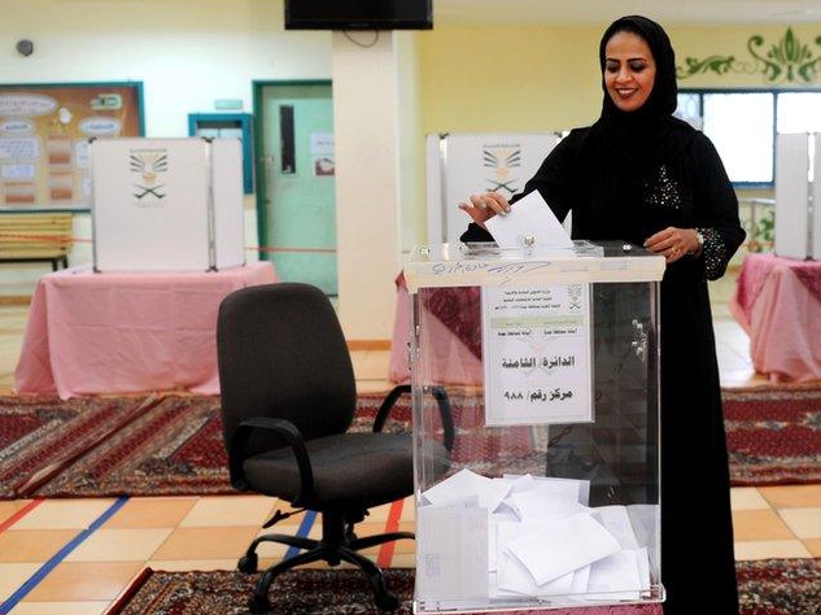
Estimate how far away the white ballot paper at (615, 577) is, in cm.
167.9
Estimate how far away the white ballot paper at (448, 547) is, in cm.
164.9
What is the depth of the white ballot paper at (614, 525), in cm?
175.1
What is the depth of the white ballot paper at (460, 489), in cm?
171.4
